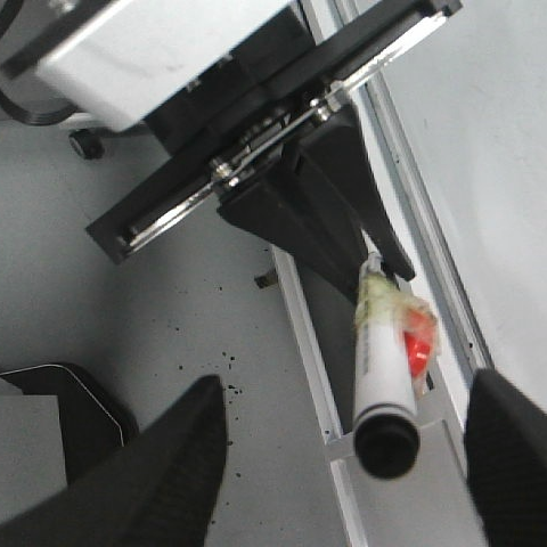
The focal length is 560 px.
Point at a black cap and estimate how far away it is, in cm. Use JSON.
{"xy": [386, 439], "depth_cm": 11.8}
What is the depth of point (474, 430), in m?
0.108
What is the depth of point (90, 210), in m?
1.163
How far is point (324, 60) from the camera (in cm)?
18.2
